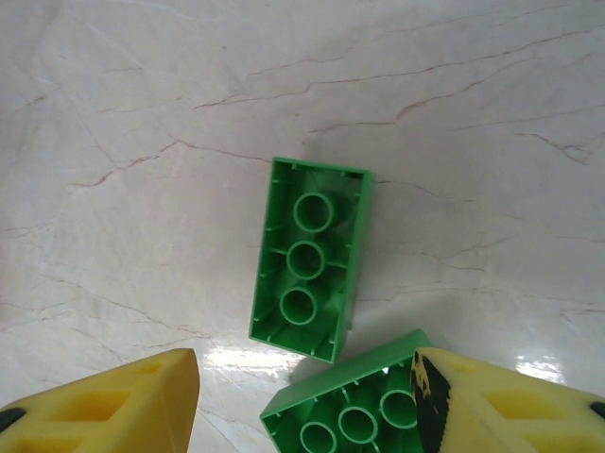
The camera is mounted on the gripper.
Does the spot at pixel (x=252, y=256) fall at a range of less than 0.3 m from the camera? Answer in JSON.
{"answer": true}
Does the spot at pixel (x=306, y=408) fall at a range of less than 0.2 m from the camera? Answer in JSON.
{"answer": true}
Does the spot at pixel (x=142, y=307) fall at a range of less than 0.4 m from the camera? Answer in JSON.
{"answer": true}
Does the spot at pixel (x=469, y=285) fall at a range of less than 0.3 m from the camera? Answer in JSON.
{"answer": true}
Does the spot at pixel (x=424, y=284) fall at a range of less than 0.3 m from the camera? Answer in JSON.
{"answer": true}
Does the spot at pixel (x=157, y=97) fall at a range of less than 0.06 m from the camera? Answer in JSON.
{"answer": false}
